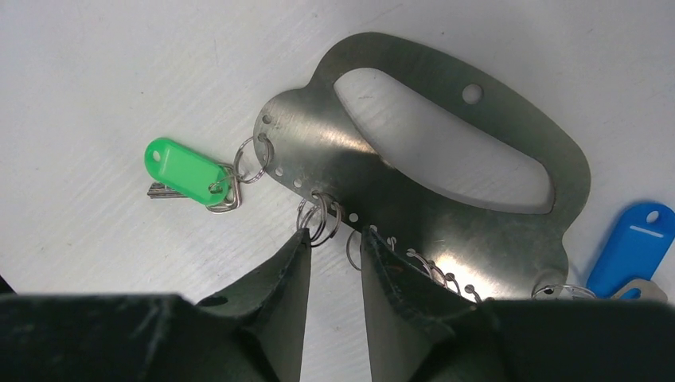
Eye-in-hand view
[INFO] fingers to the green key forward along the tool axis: 0.036 m.
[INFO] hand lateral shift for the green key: 0.077 m left.
